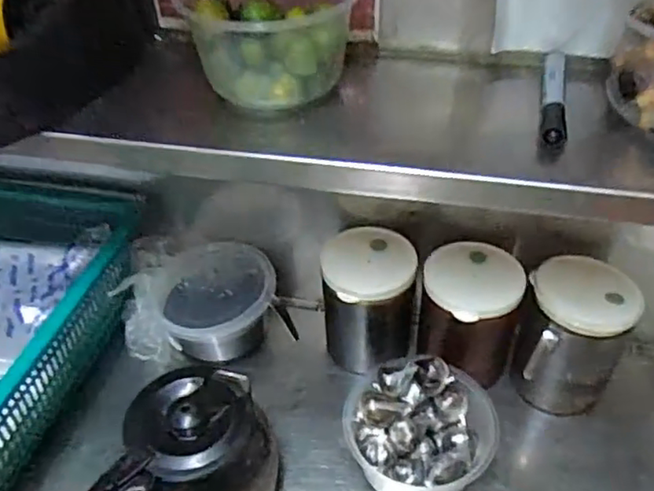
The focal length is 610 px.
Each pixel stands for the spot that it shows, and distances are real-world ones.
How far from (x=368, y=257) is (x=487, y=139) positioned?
0.173 metres

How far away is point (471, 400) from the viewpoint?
1.883ft

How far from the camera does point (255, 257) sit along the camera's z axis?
69.3cm

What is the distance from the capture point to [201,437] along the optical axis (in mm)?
515

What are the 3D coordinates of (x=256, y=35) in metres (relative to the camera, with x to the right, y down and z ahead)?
(-0.053, -0.157, 0.463)

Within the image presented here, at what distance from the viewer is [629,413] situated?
651 millimetres

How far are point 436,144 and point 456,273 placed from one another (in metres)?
0.137

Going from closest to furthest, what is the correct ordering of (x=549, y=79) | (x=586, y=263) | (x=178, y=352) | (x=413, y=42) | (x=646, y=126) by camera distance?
(x=646, y=126) → (x=549, y=79) → (x=413, y=42) → (x=586, y=263) → (x=178, y=352)

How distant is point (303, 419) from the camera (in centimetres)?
64.9

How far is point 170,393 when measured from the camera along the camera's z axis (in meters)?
0.520

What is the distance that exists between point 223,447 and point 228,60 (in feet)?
1.025

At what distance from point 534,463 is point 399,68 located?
0.417 m

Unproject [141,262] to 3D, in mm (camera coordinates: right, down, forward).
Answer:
(-232, 22, 760)

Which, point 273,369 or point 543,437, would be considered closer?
point 543,437

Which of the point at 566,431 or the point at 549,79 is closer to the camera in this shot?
the point at 549,79

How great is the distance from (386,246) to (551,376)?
0.222 m

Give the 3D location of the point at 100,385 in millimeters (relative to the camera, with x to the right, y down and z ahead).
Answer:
(-260, 161, 692)

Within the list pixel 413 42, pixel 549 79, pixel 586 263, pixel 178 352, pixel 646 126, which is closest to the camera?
pixel 646 126

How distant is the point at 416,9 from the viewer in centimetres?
52.0

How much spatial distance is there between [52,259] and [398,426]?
1.541ft

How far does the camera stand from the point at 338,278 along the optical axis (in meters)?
0.620

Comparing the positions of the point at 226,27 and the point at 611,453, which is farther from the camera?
the point at 611,453

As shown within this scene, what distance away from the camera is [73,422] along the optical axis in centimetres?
66.3
